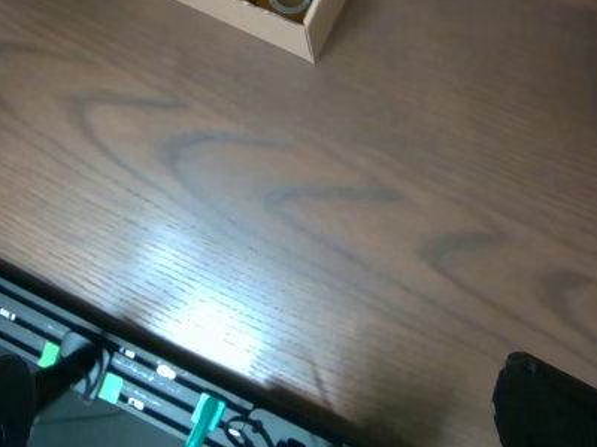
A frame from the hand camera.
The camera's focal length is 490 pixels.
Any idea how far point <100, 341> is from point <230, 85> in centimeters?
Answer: 25 cm
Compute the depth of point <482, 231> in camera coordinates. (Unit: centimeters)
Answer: 40 cm
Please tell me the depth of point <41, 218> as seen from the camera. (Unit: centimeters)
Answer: 43 cm
